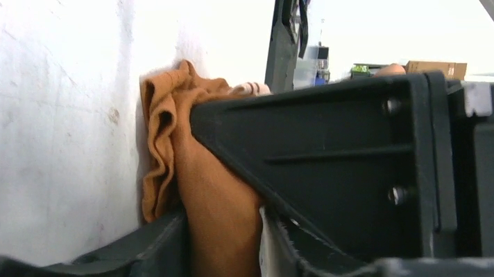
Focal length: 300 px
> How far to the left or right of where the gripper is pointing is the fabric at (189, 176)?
Best guess: 1.3 centimetres left.
